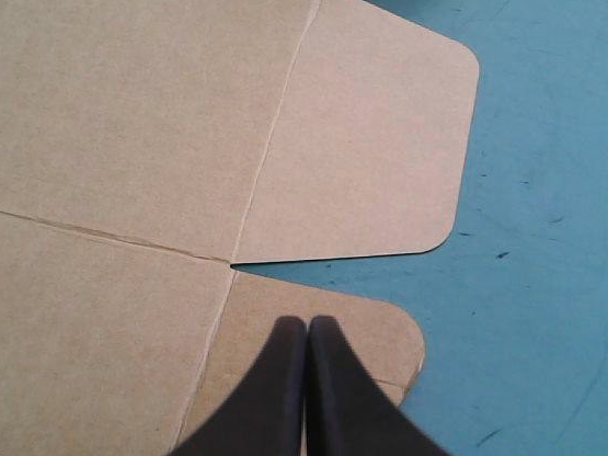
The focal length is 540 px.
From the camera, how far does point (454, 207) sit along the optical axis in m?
0.253

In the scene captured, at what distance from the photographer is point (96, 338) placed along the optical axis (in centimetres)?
23.2

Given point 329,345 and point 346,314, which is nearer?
point 329,345

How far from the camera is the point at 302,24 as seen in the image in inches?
11.85

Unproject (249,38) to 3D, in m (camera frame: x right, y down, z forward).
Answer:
(-0.030, -0.105, 0.298)

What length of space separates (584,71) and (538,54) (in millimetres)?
24

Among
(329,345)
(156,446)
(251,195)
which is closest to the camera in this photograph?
(329,345)

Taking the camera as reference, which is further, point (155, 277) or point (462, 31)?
point (462, 31)

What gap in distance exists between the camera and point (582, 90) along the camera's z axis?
277 millimetres

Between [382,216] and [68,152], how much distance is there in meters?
0.157

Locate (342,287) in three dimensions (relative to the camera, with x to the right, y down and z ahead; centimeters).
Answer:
(1.7, 2.6, 24.0)

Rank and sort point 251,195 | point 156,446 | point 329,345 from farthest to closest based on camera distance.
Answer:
point 251,195, point 156,446, point 329,345

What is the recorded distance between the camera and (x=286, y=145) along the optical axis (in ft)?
0.882

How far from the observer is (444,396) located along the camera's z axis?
0.225m

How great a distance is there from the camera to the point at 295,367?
95 millimetres

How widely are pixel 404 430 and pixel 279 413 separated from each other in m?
0.018

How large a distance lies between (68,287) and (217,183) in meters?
0.081

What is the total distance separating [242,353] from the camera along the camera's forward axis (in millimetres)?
229

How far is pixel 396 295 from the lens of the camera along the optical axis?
24.0 centimetres

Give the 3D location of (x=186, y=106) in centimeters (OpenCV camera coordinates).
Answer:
(-6.1, -6.3, 28.1)

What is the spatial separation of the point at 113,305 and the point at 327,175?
113 mm

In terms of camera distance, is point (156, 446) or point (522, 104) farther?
point (522, 104)

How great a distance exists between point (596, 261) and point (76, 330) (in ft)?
0.747
